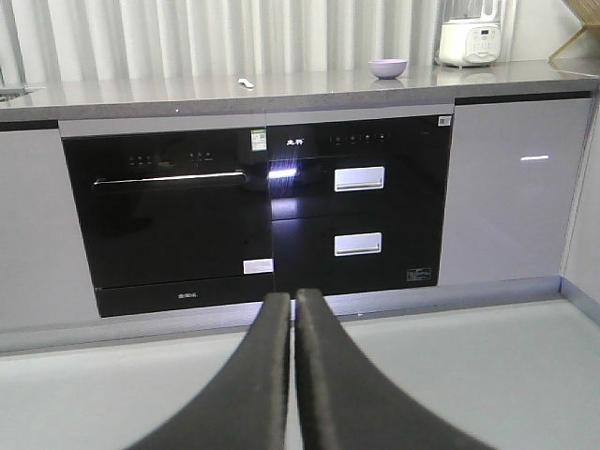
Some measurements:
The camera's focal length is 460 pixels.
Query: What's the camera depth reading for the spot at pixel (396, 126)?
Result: 1.44 m
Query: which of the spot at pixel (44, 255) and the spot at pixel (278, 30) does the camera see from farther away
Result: The spot at pixel (278, 30)
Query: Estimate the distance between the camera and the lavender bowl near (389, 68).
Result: 1.56 m
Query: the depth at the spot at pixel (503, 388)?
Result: 1.34 m
